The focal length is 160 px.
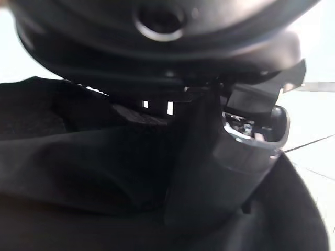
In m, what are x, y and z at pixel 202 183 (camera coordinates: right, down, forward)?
(0.013, 0.024, 0.073)

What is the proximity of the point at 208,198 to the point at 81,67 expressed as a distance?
0.261 feet

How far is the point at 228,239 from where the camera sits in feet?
0.230

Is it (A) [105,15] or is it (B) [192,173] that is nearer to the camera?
(A) [105,15]

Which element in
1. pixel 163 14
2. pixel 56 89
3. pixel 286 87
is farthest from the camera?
pixel 56 89

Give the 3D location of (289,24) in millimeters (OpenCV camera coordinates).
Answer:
(26, -24, 36)

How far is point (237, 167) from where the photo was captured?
61 millimetres

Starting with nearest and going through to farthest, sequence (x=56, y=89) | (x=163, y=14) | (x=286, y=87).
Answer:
(x=163, y=14) → (x=286, y=87) → (x=56, y=89)

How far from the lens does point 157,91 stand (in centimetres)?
7.9

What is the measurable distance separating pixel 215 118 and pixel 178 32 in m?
0.034

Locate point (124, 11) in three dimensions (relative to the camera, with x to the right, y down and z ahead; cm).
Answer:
(-1.4, -3.3, 4.4)

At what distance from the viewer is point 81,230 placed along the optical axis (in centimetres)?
8.3

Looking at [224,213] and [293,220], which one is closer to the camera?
[293,220]

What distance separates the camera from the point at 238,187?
0.066m

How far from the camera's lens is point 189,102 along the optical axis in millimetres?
97

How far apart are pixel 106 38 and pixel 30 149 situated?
0.102 m

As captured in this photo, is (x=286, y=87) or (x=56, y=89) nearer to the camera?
(x=286, y=87)

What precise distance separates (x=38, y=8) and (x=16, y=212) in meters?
0.101

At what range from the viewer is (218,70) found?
69mm

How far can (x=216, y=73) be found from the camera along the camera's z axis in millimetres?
70

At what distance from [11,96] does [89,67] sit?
131 millimetres

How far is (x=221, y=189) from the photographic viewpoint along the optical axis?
7.2 cm
